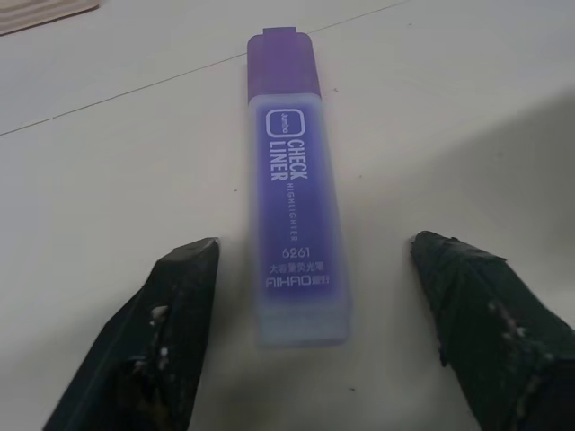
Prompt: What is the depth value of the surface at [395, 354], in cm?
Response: 8.9 cm.

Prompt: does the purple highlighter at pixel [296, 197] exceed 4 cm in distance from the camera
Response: Yes.

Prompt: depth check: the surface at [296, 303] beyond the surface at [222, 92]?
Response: No.

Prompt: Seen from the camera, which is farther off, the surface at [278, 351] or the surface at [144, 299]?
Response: The surface at [278, 351].

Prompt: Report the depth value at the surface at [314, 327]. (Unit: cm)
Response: 8.5 cm.

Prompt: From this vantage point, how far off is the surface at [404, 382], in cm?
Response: 8.5 cm.

